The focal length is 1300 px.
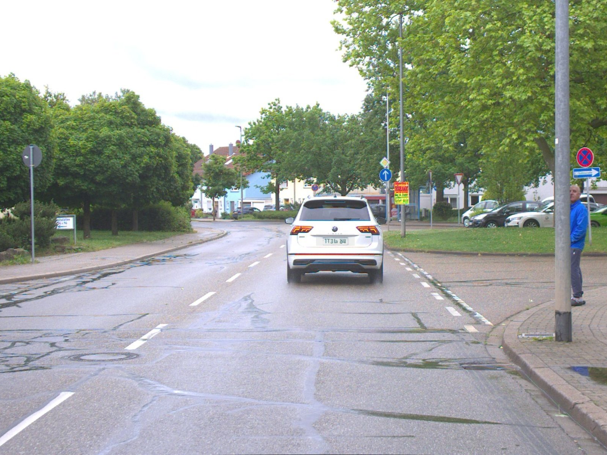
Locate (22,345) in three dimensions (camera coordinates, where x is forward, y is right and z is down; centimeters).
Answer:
(1404, -302, 126)

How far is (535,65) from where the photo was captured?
3915 cm

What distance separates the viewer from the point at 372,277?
25696mm

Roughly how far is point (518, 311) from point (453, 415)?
8729 mm

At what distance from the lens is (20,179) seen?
1677 inches

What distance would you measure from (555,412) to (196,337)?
5.91 meters

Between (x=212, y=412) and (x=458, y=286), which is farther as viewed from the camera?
(x=458, y=286)

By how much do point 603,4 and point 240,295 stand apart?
66.8 ft

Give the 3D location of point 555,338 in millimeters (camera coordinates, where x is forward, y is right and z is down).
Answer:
(13606, 2648, 1152)

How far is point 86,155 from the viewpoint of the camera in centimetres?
4941

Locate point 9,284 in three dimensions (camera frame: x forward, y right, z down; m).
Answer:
(25.96, -5.86, 1.14)

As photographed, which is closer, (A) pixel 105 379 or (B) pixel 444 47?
(A) pixel 105 379

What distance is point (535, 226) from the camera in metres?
49.0

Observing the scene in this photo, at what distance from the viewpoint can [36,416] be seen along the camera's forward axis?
922 centimetres

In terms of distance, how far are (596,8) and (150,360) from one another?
28.3 meters

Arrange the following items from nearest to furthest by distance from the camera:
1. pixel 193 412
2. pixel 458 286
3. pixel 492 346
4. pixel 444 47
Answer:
1. pixel 193 412
2. pixel 492 346
3. pixel 458 286
4. pixel 444 47

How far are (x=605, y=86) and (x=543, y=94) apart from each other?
2.82 meters

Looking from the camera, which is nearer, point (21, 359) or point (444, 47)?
point (21, 359)

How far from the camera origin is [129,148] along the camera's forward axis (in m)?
49.8

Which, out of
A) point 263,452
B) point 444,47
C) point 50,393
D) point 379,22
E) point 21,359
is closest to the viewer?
point 263,452

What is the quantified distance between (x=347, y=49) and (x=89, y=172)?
1207 centimetres

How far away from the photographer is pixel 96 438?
8.48 m

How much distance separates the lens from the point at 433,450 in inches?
316
